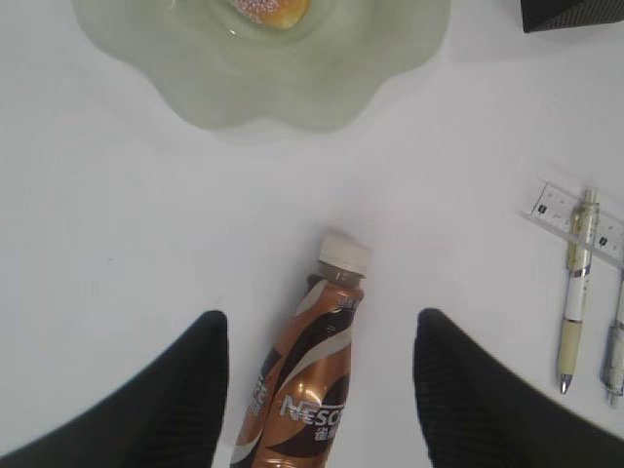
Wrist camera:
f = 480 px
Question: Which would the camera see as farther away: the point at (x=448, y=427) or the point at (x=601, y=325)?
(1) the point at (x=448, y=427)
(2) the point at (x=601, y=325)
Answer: (2) the point at (x=601, y=325)

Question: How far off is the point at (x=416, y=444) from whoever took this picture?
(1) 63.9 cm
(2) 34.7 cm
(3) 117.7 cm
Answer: (2) 34.7 cm

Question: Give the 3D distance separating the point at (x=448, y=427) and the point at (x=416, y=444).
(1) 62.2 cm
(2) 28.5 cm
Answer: (2) 28.5 cm

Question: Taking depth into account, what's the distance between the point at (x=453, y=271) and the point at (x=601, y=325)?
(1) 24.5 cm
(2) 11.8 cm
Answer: (2) 11.8 cm

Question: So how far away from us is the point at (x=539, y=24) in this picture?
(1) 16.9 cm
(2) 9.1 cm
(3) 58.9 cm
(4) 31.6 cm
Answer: (4) 31.6 cm

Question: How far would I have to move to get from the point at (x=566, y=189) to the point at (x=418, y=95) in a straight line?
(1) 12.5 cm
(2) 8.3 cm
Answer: (1) 12.5 cm

